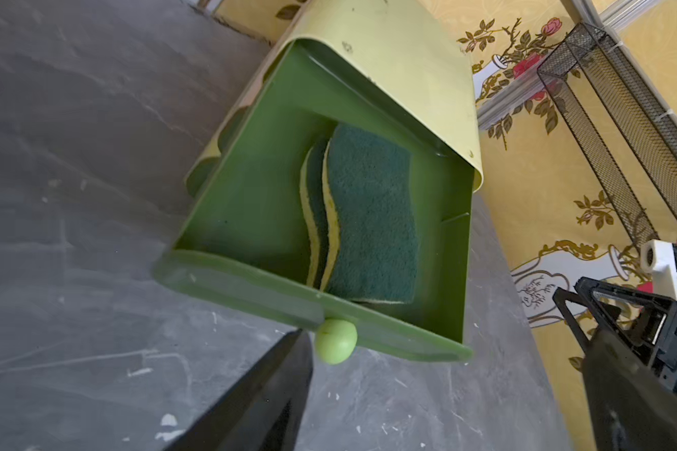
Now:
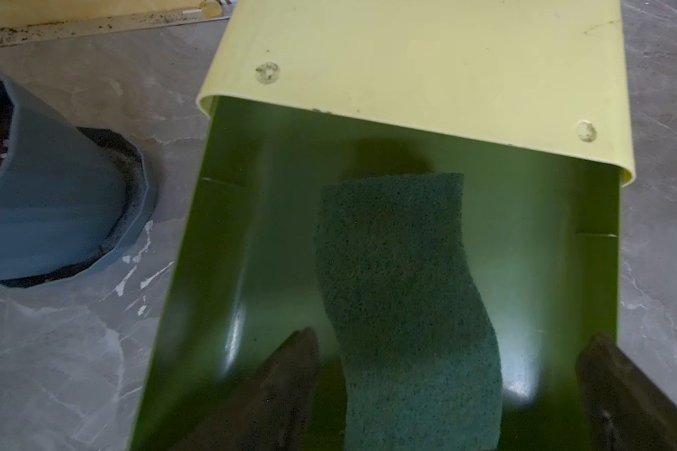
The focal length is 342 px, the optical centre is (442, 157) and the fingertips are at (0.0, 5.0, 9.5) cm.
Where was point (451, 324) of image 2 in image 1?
[401, 224]
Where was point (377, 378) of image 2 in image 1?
[361, 238]
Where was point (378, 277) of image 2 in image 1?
[369, 182]
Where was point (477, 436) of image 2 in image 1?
[405, 291]
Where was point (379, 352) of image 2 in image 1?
[364, 224]
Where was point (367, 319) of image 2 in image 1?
[360, 203]
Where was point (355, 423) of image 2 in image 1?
[344, 261]
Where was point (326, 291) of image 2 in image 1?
[337, 180]
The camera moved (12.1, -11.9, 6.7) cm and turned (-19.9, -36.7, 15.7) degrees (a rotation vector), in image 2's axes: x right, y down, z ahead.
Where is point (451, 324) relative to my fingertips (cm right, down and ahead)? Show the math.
Match in image 1: (401, 224)
Lens distortion: small
Without the rotation = (401, 224) rotated by (19.9, 36.7, -15.7) degrees = (643, 77)
Shift in y = 77 − 324 = -247 px
Pixels from centre = 77 − 157 = -80 px
Depth = (focal length × move down − pixels from centre × move ahead) ÷ shift = (342 × (-11.9) − (-80) × 6.7) ÷ (-247) = (-4069.8 − (-536)) ÷ (-247) = -3533.8 ÷ (-247) = 14.3 cm
Right of the camera ≈ 0.4 cm
Down from the camera ≈ 6.5 cm
From the fingertips = (right, down, depth) − fingertips = (0.4, 6.5, 14.3) − (0.0, 5.0, 9.5) = (0.4, 1.5, 4.8) cm
Between the fingers? no
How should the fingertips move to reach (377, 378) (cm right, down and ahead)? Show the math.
Match in image 1: (361, 238)
Lens distortion: small
Without the rotation = (361, 238) rotated by (19.9, 36.7, -15.7) degrees = (598, 104)
Shift in y = 104 − 378 = -274 px
Pixels from centre = 104 − 157 = -53 px
Depth = (focal length × move down − pixels from centre × move ahead) ÷ shift = (342 × (-11.9) − (-53) × 6.7) ÷ (-274) = (-4069.8 − (-355.1)) ÷ (-274) = -3714.7 ÷ (-274) = 13.6 cm
Right of the camera ≈ -2.6 cm
Down from the camera ≈ 8.2 cm
From the fingertips = (right, down, depth) − fingertips = (-2.6, 8.2, 13.6) − (0.0, 5.0, 9.5) = (-2.6, 3.2, 4.1) cm
Between the fingers? no
